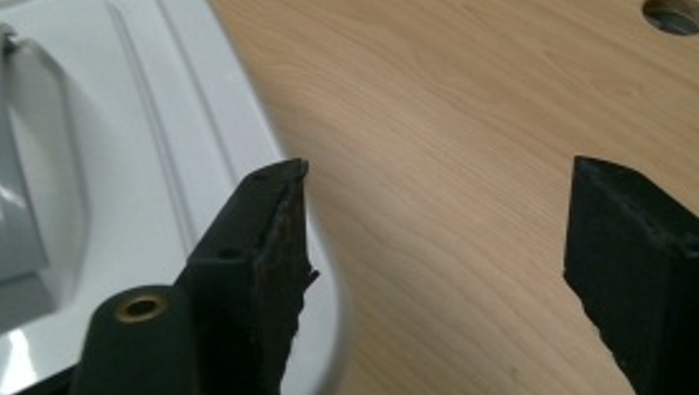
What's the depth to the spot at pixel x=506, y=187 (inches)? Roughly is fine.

13 inches.

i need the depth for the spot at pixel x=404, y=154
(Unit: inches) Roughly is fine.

13 inches.

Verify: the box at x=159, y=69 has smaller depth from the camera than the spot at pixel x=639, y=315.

No.

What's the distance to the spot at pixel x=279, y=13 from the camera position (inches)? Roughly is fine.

17 inches.

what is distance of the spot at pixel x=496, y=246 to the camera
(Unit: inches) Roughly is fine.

12 inches.

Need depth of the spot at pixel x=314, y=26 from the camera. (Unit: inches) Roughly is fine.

16 inches.

